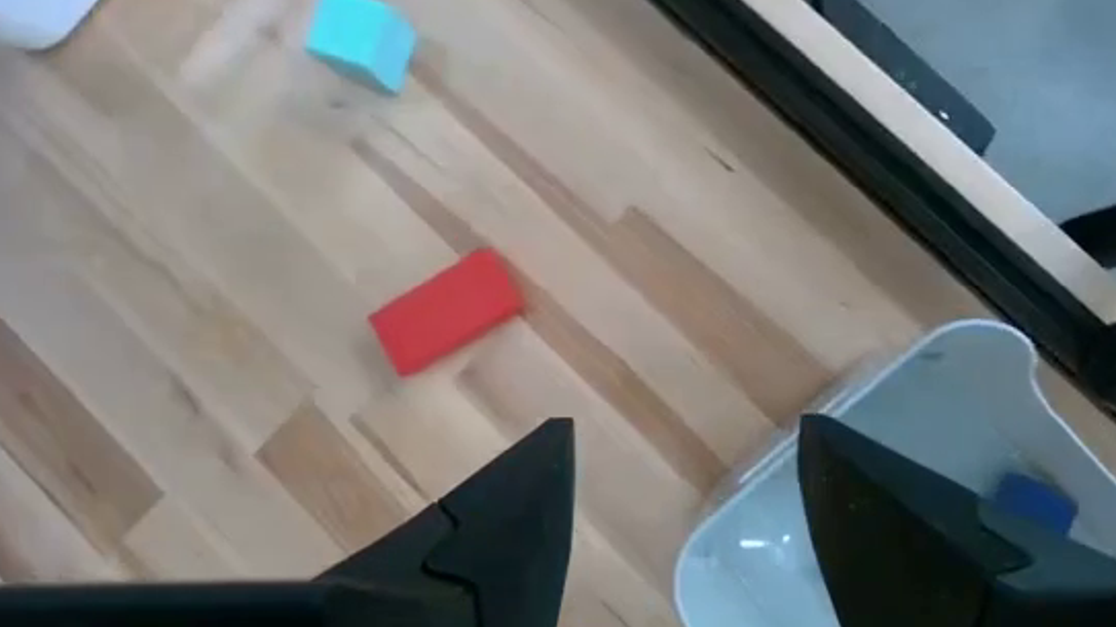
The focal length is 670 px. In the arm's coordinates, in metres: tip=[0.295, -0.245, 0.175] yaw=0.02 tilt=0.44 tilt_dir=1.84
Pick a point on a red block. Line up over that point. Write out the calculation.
Red block: at (442, 315)
Where the gripper would land: (704, 400)
Error right in the image ≈ -0.113 m
Error up in the image ≈ 0.035 m
Image right, in the arm's axes = (cos(yaw), sin(yaw)) = (cos(0.02), sin(0.02)) = (1.000, 0.020)
Image up, in the arm's axes = (-sin(yaw), cos(yaw)) = (-0.020, 1.000)
Move = error right · image right + error up · image up = -0.113 · (1.000, 0.020) + 0.035 · (-0.020, 1.000) = (-0.114, 0.033) m
New position = tip + move = (0.295, -0.245) + (-0.114, 0.033) = (0.181, -0.212) m
Distance to move = √((-0.114)² + 0.033²) = 0.119 m
Lined up before moving (within 0.02 m)? 0.119 ≥ 0.02, so no
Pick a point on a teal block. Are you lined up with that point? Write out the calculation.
Teal block: at (360, 31)
Where the gripper would land: (704, 400)
Error right in the image ≈ -0.144 m
Error up in the image ≈ 0.154 m
Image right, in the arm's axes = (cos(yaw), sin(yaw)) = (cos(0.02), sin(0.02)) = (1.000, 0.020)
Image up, in the arm's axes = (-sin(yaw), cos(yaw)) = (-0.020, 1.000)
Move = error right · image right + error up · image up = -0.144 · (1.000, 0.020) + 0.154 · (-0.020, 1.000) = (-0.147, 0.151) m
New position = tip + move = (0.295, -0.245) + (-0.147, 0.151) = (0.148, -0.094) m
Distance to move = √((-0.147)² + 0.151²) = 0.211 m
Lined up (within 0.02 m)? 0.211 ≥ 0.02, so no
